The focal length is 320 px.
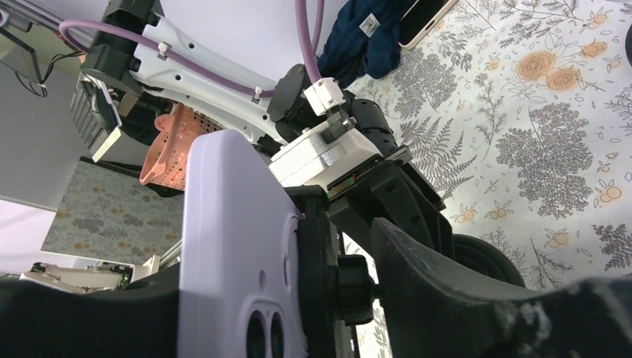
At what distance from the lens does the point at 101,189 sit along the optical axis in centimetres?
210.4

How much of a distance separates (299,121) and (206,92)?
0.117 metres

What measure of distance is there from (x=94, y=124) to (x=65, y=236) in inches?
54.99

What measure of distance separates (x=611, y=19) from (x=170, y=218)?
2.438 meters

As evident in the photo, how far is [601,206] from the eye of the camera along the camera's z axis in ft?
0.967

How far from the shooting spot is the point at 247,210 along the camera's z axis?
0.078 meters

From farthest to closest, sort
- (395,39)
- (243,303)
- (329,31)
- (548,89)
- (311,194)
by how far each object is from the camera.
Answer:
1. (329,31)
2. (395,39)
3. (548,89)
4. (311,194)
5. (243,303)

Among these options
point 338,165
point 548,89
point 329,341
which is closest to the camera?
point 329,341

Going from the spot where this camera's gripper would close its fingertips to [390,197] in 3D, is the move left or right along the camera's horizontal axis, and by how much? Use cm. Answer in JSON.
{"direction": "right", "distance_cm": 5.1}

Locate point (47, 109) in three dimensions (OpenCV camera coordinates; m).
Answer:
(-1.740, -0.470, 2.040)

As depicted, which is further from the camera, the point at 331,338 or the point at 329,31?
the point at 329,31

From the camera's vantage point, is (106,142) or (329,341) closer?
(329,341)

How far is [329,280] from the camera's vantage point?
0.115m

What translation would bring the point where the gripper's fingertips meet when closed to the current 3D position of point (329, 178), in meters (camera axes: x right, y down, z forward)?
(0.008, -0.021, 0.079)

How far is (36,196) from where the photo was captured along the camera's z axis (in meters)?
1.853

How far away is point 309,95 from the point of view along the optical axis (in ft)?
0.656

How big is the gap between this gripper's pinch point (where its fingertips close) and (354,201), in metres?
0.097

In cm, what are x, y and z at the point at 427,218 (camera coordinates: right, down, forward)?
(8.1, 2.7, 24.1)

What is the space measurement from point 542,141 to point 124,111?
3.304 ft

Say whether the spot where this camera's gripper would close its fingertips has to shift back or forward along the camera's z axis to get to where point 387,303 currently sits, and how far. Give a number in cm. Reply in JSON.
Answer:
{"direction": "back", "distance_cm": 3.4}

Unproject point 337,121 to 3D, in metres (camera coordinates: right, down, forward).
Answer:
(0.011, -0.037, 0.196)

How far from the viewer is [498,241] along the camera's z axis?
35.0 centimetres

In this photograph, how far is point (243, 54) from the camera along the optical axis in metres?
0.793

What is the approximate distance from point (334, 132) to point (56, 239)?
2.236 metres

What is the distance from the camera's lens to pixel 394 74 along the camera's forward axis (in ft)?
1.866

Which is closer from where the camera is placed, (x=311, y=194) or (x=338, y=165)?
(x=311, y=194)

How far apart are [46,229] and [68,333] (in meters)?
2.481
